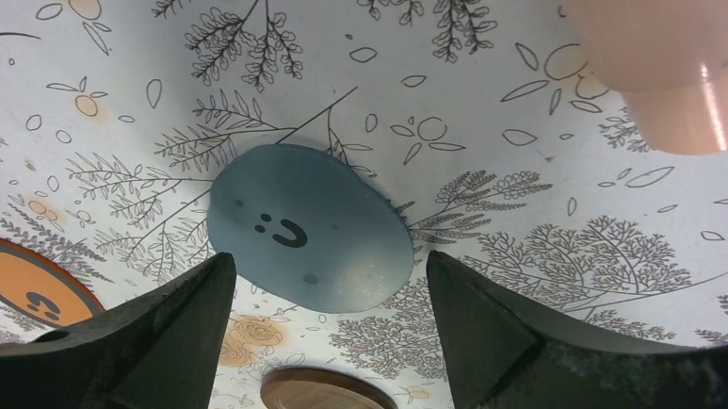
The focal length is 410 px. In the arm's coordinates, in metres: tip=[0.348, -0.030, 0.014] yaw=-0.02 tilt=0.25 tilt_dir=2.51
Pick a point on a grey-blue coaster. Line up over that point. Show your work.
Grey-blue coaster: at (313, 234)
Spot straight below the gripper: (336, 239)
Gap right in the picture ≈ -0.009 m
Gap up in the picture ≈ 0.001 m
Picture right, in the arm's axes = (cos(yaw), sin(yaw)) = (cos(-0.02), sin(-0.02)) = (1.000, -0.020)
Picture up, in the arm's axes = (-sin(yaw), cos(yaw)) = (0.020, 1.000)
Move = gap right × picture right + gap up × picture up = -0.009 × (1.000, -0.020) + 0.001 × (0.020, 1.000) = (-0.009, 0.001) m
Goal = tip + move = (0.348, -0.030) + (-0.009, 0.001) = (0.339, -0.029) m
Distance to move = √((-0.009)² + 0.001²) = 0.009 m
Lined up before moving (within 0.02 m)? 0.009 < 0.02, so yes
